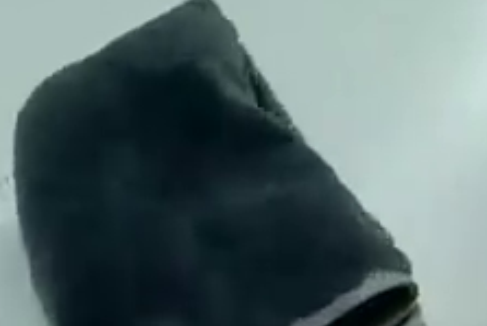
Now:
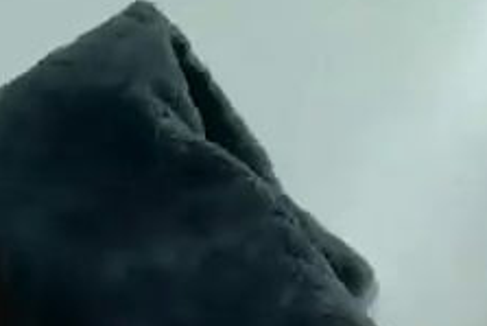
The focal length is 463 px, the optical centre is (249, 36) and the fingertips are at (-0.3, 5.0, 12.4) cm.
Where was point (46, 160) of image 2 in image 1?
[118, 131]
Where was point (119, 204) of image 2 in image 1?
[180, 169]
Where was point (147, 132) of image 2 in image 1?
[213, 102]
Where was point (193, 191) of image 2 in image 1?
[251, 155]
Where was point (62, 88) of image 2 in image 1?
[134, 65]
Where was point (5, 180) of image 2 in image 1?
[74, 149]
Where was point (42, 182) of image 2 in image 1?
[111, 151]
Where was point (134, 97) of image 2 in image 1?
[201, 73]
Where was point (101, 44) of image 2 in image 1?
[168, 29]
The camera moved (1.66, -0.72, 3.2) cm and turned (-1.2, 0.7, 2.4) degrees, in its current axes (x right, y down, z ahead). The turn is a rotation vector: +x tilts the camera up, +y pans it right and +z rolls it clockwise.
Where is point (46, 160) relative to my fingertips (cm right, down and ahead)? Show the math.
In image 1: (118, 131)
Lens distortion: too large to triangulate
Estimated depth ~ 14.0 cm
Right of the camera ~ -6.7 cm
Down from the camera ~ 4.1 cm
From the fingertips = (right, down, depth) - fingertips = (-6.7, 4.1, 14.0) - (-0.3, 5.0, 12.4) = (-6.4, -0.9, 1.6) cm
Between the fingers? no
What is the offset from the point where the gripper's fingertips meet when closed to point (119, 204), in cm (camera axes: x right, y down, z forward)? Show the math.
In image 1: (180, 169)
Lens distortion: too large to triangulate
Estimated depth ~ 13.0 cm
Right of the camera ~ -3.9 cm
Down from the camera ~ 5.1 cm
From the fingertips = (right, down, depth) - fingertips = (-3.9, 5.1, 13.0) - (-0.3, 5.0, 12.4) = (-3.6, 0.1, 0.6) cm
Between the fingers? maybe
